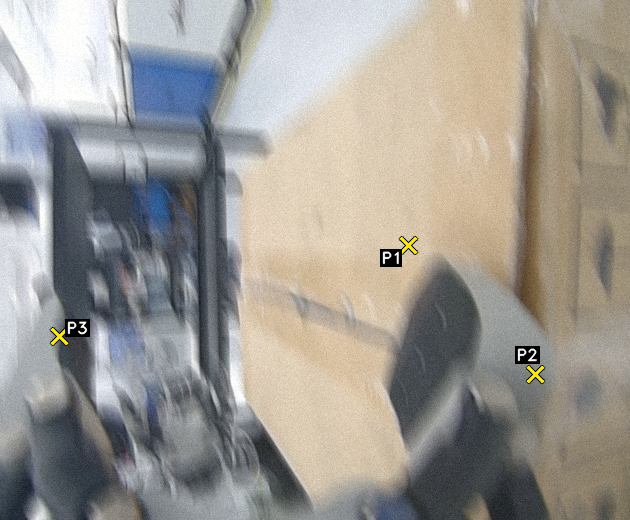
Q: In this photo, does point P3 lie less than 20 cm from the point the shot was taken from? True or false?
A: true
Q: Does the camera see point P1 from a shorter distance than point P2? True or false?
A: false
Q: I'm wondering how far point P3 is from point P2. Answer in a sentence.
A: In the real scene, point P2 and point P3 are separated by 11.2 cm, point to point.
